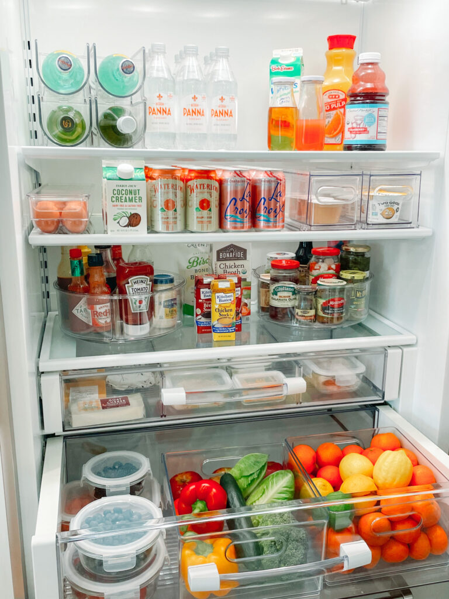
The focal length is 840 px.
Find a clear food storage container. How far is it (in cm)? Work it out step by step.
Location: (116, 584)
Edges: (67, 578), (158, 577)
Apparent span = √((158 - 67)² + (578 - 577)²) = 91 px
Physical span ≈ 15.8 cm
Distance from the camera = focal length · physical span / apparent span = 840 · 15.8 / 91 = 145.8 cm
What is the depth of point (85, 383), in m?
1.726
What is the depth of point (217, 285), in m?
1.752
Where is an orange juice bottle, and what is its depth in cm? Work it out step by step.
Location: (337, 86)
Edges: (332, 149), (342, 35)
Apparent span = √((342 - 332)² + (149 - 35)²) = 114 px
Physical span ≈ 24.5 cm
Distance from the camera = focal length · physical span / apparent span = 840 · 24.5 / 114 = 180.5 cm
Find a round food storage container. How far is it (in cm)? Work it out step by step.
Location: (120, 543)
Edges: (84, 567), (151, 502)
Apparent span = √((151 - 84)² + (567 - 502)²) = 93 px
Physical span ≈ 16.4 cm
Distance from the camera = focal length · physical span / apparent span = 840 · 16.4 / 93 = 148.1 cm
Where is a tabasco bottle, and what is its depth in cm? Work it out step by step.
Location: (80, 297)
Edges: (75, 248), (80, 331)
Apparent span = √((80 - 75)² + (331 - 248)²) = 83 px
Physical span ≈ 17.2 cm
Distance from the camera = focal length · physical span / apparent span = 840 · 17.2 / 83 = 174.1 cm
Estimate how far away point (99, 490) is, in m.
1.667
